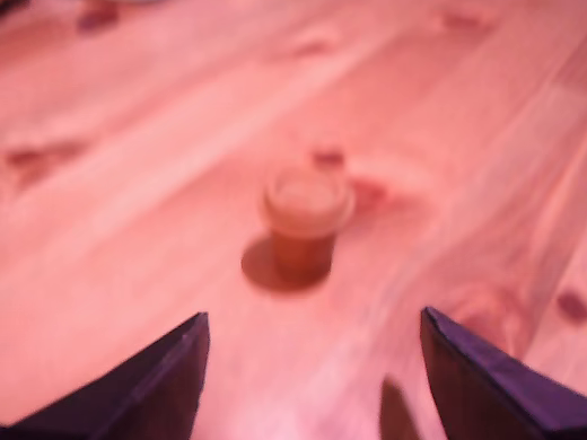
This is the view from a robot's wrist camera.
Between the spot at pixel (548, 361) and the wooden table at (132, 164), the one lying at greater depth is the wooden table at (132, 164).
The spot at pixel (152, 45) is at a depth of 0.298 m.
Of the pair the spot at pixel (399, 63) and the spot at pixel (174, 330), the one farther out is the spot at pixel (399, 63).
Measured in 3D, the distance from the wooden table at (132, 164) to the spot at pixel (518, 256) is 0.159 m.
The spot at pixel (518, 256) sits 0.190 m from the camera.
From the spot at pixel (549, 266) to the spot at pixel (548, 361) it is 0.041 m.
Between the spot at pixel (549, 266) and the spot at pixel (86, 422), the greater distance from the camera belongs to the spot at pixel (549, 266).
